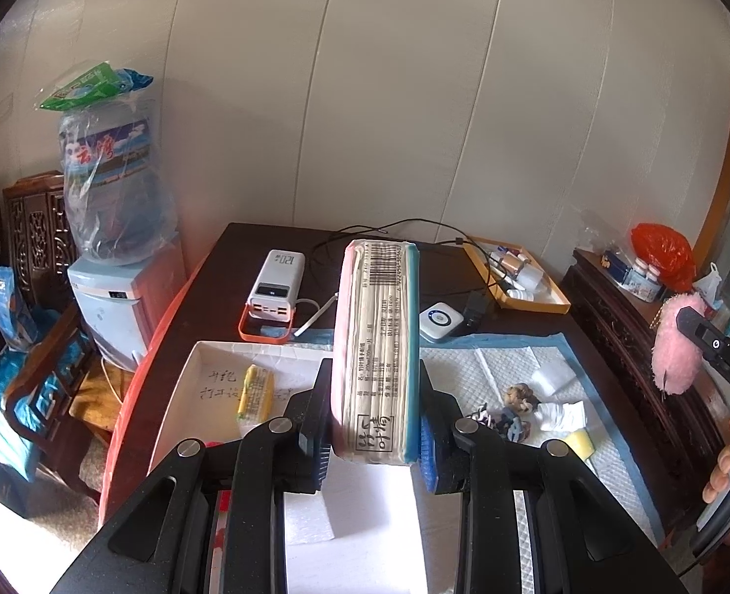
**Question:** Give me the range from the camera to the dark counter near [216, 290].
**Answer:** I'd estimate 49.4 cm.

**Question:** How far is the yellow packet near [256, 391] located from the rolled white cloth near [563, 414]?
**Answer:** Approximately 41.6 cm.

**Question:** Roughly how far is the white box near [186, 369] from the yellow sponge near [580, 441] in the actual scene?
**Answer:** roughly 50.0 cm

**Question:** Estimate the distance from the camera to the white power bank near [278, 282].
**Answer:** Looks like 47.4 cm.

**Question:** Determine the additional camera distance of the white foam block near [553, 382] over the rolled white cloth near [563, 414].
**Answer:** The white foam block near [553, 382] is 6.1 cm farther back.

